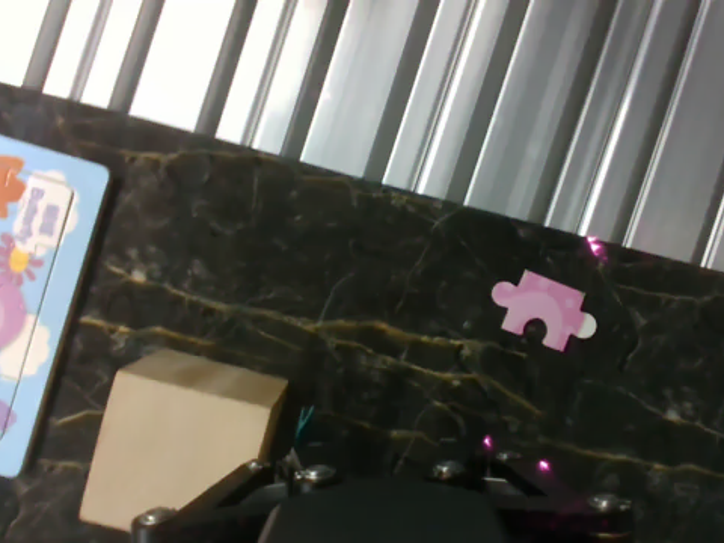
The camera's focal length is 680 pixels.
From this vantage point, how far off is the spot at pixel [325, 70], in cm? Reply in plain English.
That's 32.1 centimeters.
closer one? the tan block at [187, 438] / the spot at pixel [273, 281]
Reply in plain English.
the tan block at [187, 438]
How far away does the spot at pixel [169, 252] sit from the point where this was shot, in cm? Reply in plain English.
That's 32.1 centimeters.
Need depth of the spot at pixel [593, 334] from the camera. (in cm) Reply in plain English.
Approximately 32.1 centimeters.
For this image, determine the depth of the spot at pixel [9, 106]. (in cm) Reply in plain English.
It's 32.0 centimeters away.
